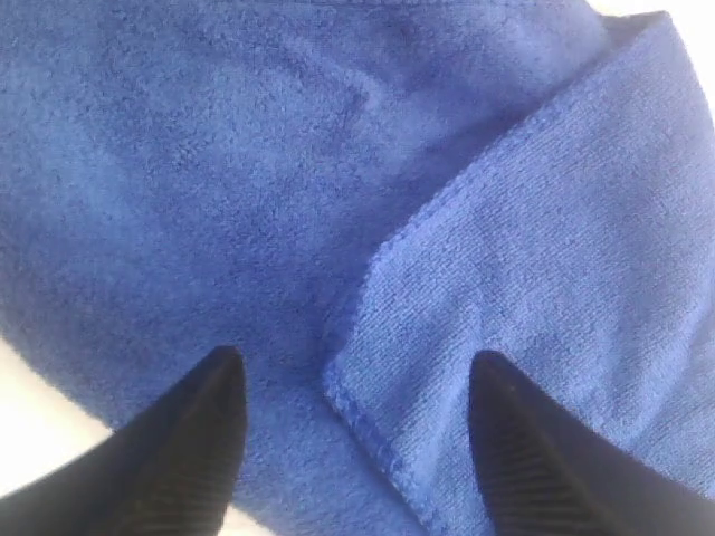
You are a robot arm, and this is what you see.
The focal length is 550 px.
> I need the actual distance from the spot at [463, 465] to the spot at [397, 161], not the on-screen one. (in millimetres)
It comes to 85 mm.
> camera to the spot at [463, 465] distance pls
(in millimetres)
I'd say 152 mm.
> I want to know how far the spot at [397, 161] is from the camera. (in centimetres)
The spot at [397, 161] sits about 14.9 cm away.
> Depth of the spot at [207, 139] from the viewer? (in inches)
The depth is 5.5 in.
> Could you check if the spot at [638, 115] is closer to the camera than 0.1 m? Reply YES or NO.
NO
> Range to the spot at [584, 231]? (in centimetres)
Roughly 15.8 cm from the viewpoint.
